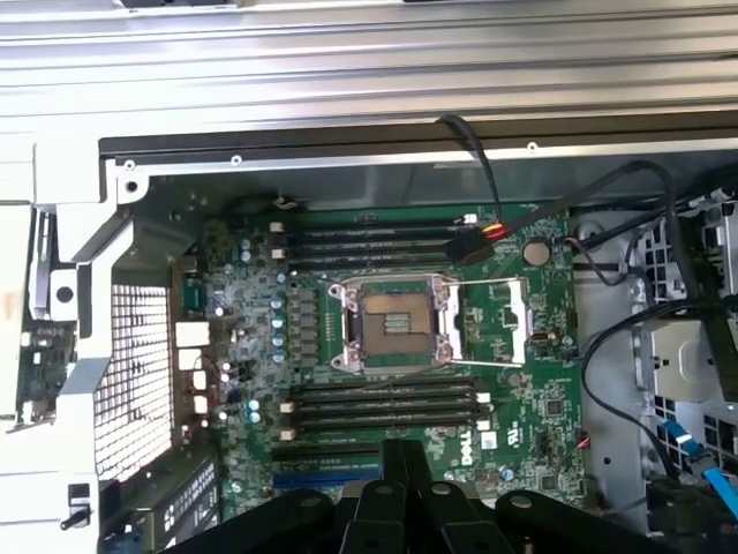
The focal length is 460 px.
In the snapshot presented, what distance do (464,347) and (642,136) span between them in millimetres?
192

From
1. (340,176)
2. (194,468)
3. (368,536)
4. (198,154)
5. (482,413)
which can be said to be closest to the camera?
(368,536)

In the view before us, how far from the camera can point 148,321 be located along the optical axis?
296 millimetres

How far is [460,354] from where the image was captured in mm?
344

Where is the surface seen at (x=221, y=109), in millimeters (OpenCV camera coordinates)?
(-124, -146, 382)

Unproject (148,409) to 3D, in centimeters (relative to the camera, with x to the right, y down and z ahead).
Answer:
(-14.1, 8.1, 29.0)

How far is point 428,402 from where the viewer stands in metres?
0.355

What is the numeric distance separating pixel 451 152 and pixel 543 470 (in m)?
0.271

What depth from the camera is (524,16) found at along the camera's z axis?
38.2cm

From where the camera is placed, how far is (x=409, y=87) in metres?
0.380

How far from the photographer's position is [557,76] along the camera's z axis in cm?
37.8

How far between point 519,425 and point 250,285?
24.0 cm

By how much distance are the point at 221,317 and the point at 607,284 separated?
0.308 meters

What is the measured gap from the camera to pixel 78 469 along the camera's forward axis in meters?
0.204

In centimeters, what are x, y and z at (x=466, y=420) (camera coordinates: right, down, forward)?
(7.7, 10.8, 35.3)

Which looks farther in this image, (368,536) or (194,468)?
(194,468)

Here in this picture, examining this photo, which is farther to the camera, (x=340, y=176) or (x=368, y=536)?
(x=340, y=176)

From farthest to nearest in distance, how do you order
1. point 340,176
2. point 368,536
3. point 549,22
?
point 549,22 > point 340,176 > point 368,536

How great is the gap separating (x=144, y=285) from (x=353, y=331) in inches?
6.02

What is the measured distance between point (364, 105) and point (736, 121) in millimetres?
255

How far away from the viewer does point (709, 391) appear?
0.270 m

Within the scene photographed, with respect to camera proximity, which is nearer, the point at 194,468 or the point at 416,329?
the point at 194,468

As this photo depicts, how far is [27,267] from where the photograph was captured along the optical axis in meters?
0.298
